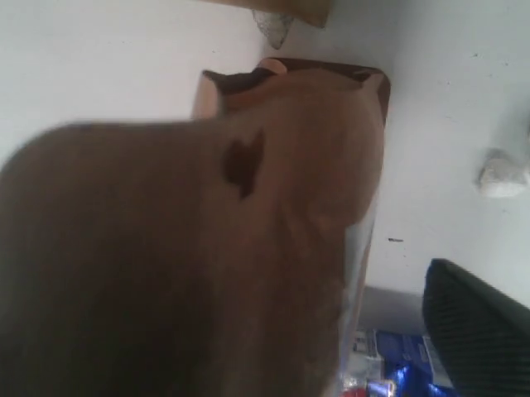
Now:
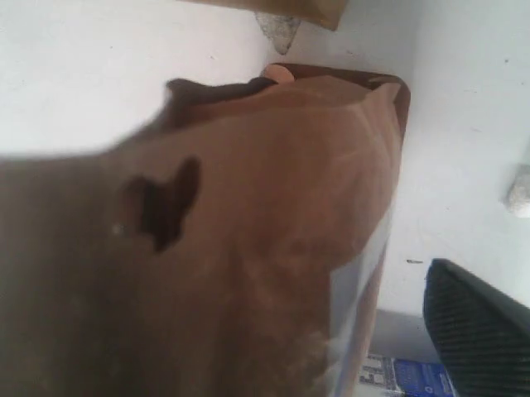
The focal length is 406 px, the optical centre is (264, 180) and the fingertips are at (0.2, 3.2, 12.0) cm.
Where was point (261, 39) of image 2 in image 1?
[258, 35]
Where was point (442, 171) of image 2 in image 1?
[420, 156]
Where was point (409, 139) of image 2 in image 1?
[390, 126]
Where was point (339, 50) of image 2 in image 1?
[328, 46]
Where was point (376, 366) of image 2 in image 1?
[360, 336]
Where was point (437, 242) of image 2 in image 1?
[415, 223]
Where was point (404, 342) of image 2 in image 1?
[386, 316]
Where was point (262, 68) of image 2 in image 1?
[258, 61]
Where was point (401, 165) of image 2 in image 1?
[383, 150]
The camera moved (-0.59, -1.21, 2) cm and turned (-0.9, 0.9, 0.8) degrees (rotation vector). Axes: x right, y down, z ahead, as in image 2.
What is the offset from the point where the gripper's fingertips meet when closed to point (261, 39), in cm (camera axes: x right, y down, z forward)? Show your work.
In image 1: (258, 35)
Lens distortion: small
With the camera's turn undone = (258, 35) rotated by (0.9, -0.9, -0.8) degrees = (249, 28)
Disparity in x = 249 - 261 = -12 px
Pixels from centre = 249 - 264 = -15 px
Depth = (focal length × move right - pixels from centre × move ahead) / disparity = (406 × (-0.59) - (-15) × 2) / (-12) = (-239.54 - (-30)) / (-12) = -209.54 / (-12) = 17.5 cm
Right of the camera = (x - centre x) × depth / focal length = (261 - 264) × 17.5 / 406 = -0.1 cm
Down from the camera = (y - centre y) × depth / focal length = (39 - 180) × 17.5 / 406 = -6.1 cm
Offset = (right, down, depth) - fingertips = (-0.1, -6.1, 17.5) - (0.2, 3.2, 12.0) = (-0.3, -9.3, 5.5) cm
Between the fingers? no
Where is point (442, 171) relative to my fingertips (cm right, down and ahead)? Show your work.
In image 1: (420, 156)
Lens distortion: small
With the camera's turn undone = (420, 156) rotated by (0.9, -0.9, -0.8) degrees = (412, 148)
Disparity in x = 412 - 442 = -30 px
Pixels from centre = 412 - 264 = 148 px
Depth = (focal length × move right - pixels from centre × move ahead) / disparity = (406 × (-0.59) - 148 × 2) / (-30) = (-239.54 - 296) / (-30) = -535.54 / (-30) = 17.9 cm
Right of the camera = (x - centre x) × depth / focal length = (442 - 264) × 17.9 / 406 = 7.8 cm
Down from the camera = (y - centre y) × depth / focal length = (171 - 180) × 17.9 / 406 = -0.4 cm
Offset = (right, down, depth) - fingertips = (7.8, -0.4, 17.9) - (0.2, 3.2, 12.0) = (7.6, -3.6, 5.9) cm
Between the fingers? no
